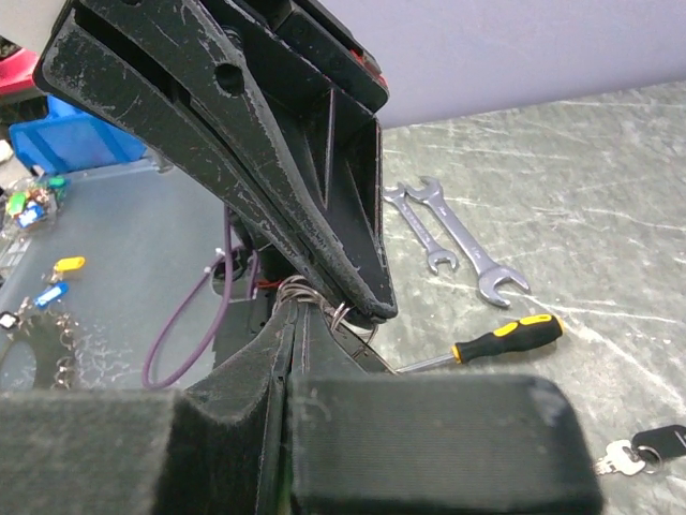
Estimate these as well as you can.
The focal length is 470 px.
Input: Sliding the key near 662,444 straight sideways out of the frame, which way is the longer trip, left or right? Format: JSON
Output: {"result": "left"}
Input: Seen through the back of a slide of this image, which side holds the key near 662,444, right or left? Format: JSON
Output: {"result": "left"}
